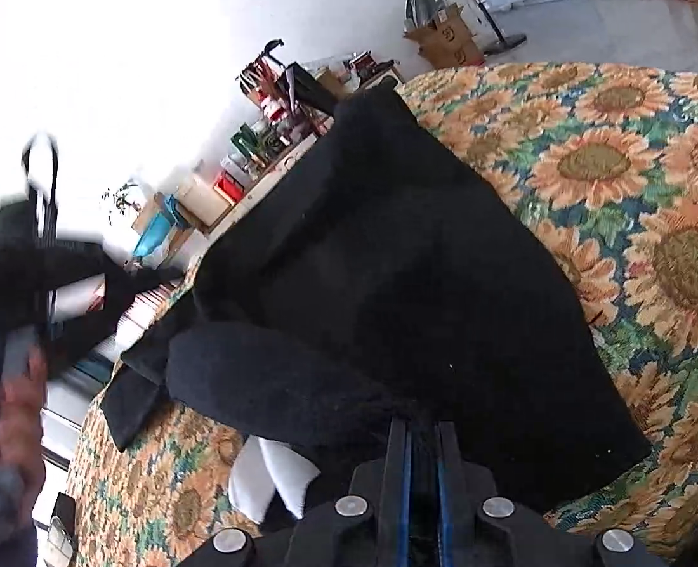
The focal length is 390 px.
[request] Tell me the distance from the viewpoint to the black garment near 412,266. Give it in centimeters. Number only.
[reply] 20.1
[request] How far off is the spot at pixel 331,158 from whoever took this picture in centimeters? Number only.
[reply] 27.9
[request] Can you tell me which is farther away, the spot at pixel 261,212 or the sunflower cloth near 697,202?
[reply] spot at pixel 261,212
